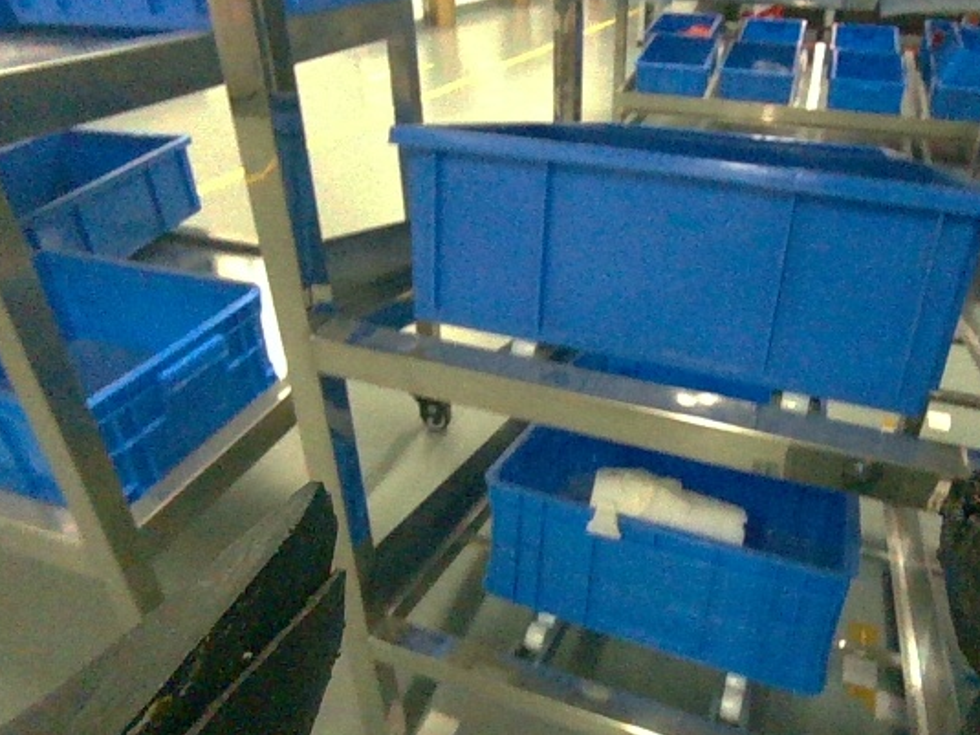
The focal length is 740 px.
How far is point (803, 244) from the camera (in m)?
0.544
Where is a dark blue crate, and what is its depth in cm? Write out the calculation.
Position in the image: (751, 609)
Edge pixels: (491, 505), (843, 599)
Apparent span = √((843 − 491)² + (599 − 505)²) = 364 px
Actual span ≈ 40.0 cm
Depth = focal length × actual span ÷ apparent span = 740 × 40.0 ÷ 364 = 81.3 cm
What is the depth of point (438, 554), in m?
1.027
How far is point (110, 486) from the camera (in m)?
0.797
